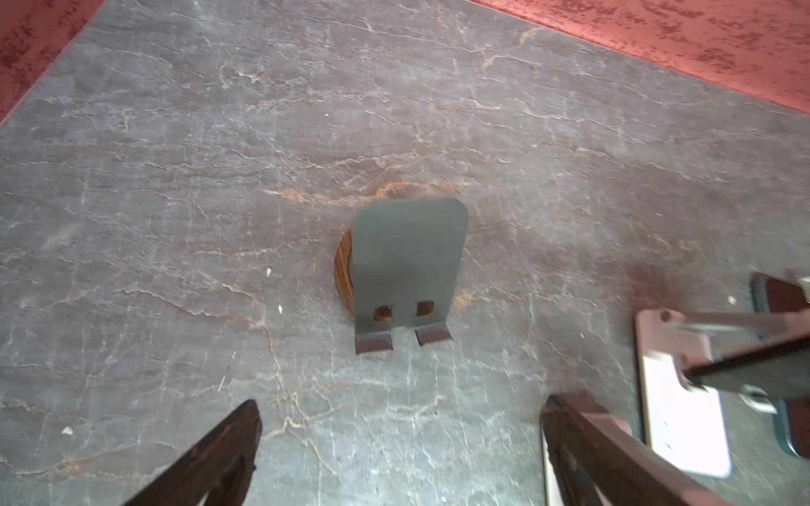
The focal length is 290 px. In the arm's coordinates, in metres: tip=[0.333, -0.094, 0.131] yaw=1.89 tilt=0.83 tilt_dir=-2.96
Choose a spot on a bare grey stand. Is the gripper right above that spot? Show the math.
Bare grey stand: pixel (408, 262)
Spot straight below the gripper: (375, 387)
Offset right in the picture ~ 0.014 m
Offset up in the picture ~ 0.068 m
Picture right, in the arm's axes = (cos(yaw), sin(yaw)) = (cos(1.89), sin(1.89)) = (-0.314, 0.949)
Picture up, in the arm's axes = (-sin(yaw), cos(yaw)) = (-0.949, -0.314)
Move = offset right * picture right + offset up * picture up = 0.014 * (-0.314, 0.949) + 0.068 * (-0.949, -0.314) = (-0.069, -0.008) m
Target = tip + move = (0.333, -0.094) + (-0.069, -0.008) = (0.264, -0.102) m
Length of the move = sqrt((-0.069)**2 + (-0.008)**2) = 0.069 m
Lined up (within 0.02 m)? 0.069 >= 0.02, so no
